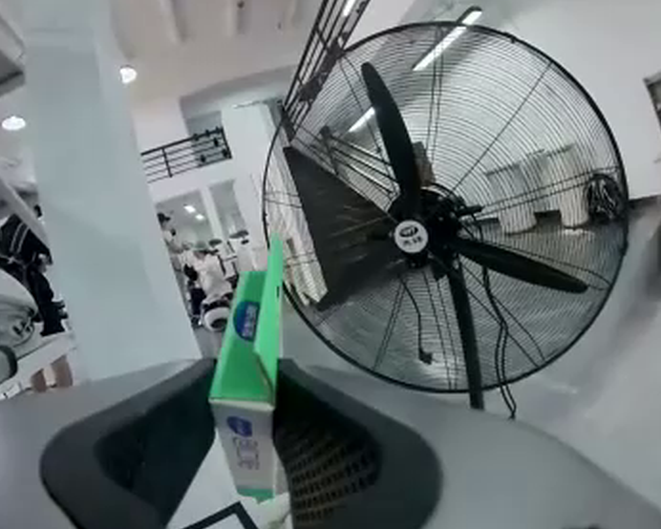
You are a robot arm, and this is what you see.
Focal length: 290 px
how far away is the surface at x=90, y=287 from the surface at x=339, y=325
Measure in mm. It comes to 603 millimeters.
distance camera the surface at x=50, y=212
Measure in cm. About 43.5 centimeters.
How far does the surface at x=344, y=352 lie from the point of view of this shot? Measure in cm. It's 77.9 centimeters away.
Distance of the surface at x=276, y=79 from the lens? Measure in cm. Estimated at 533.7 centimeters.
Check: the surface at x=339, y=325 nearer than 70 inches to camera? yes
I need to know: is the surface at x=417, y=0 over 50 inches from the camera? yes
